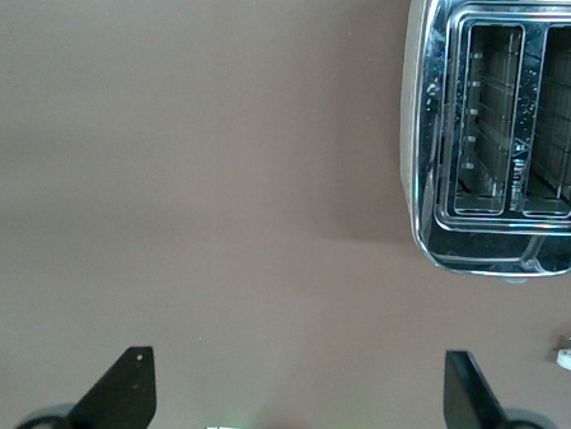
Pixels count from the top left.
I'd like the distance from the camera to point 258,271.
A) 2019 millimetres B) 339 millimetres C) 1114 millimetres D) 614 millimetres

D)

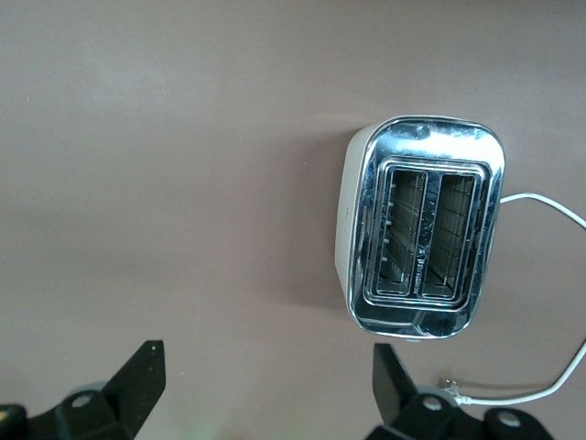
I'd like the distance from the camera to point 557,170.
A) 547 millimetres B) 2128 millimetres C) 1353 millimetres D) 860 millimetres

A)

